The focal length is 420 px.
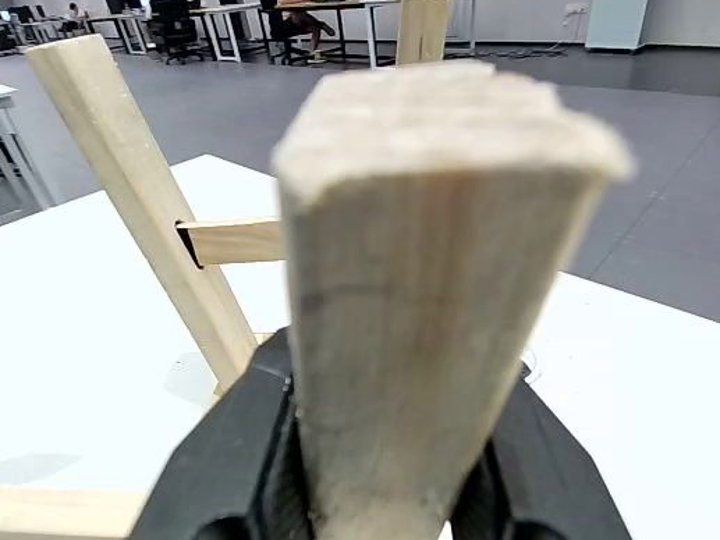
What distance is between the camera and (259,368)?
70mm

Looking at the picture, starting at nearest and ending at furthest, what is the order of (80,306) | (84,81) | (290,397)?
(290,397), (84,81), (80,306)

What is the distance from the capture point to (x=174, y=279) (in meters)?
0.21

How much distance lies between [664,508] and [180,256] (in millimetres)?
273

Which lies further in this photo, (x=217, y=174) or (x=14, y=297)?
(x=217, y=174)

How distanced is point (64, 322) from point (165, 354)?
0.12 metres

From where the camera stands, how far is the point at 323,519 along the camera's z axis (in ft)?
0.22

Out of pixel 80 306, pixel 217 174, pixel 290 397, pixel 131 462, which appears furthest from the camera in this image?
pixel 217 174

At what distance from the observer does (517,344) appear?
0.05 metres

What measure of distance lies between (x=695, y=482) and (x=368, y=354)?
0.26 m

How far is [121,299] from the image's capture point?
41.7 cm

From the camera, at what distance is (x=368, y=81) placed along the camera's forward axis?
5.9cm

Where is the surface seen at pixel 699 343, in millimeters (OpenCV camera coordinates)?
(235, 50, 275)

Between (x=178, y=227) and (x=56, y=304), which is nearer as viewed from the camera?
(x=178, y=227)

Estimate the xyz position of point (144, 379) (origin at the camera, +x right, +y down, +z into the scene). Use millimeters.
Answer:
(-161, 83, 325)

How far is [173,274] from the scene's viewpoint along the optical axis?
0.694 feet

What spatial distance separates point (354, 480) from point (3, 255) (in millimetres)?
616

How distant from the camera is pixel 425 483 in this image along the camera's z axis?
0.199 feet

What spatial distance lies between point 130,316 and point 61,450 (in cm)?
13.4

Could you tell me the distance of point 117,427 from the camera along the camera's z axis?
0.29m

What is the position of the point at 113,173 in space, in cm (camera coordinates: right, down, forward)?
(-9.9, -3.9, 18.1)

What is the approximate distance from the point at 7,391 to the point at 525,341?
1.354 ft

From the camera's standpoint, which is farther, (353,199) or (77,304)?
(77,304)
